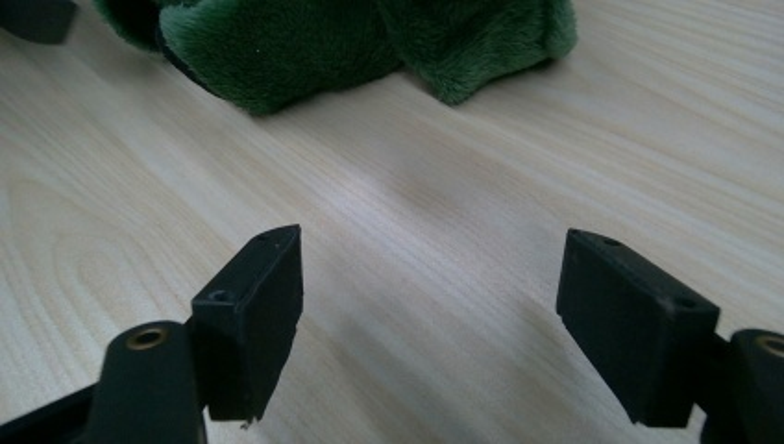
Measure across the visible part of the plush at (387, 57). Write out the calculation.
True size ≈ 14.2 cm
Endpoints: (167, 57), (563, 57)
Apparent size = 563 - 167 = 396 px
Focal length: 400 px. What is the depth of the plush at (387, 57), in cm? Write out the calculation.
Distance from the camera = focal length * true size / apparent size = 400 * 14.2 / 396 = 14.3 cm
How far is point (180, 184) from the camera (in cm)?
14.5
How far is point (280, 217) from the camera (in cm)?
13.6
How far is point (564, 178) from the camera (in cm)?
13.5
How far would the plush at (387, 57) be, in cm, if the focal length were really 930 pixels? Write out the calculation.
Distance from the camera = focal length * true size / apparent size = 930 * 14.2 / 396 = 33.3 cm
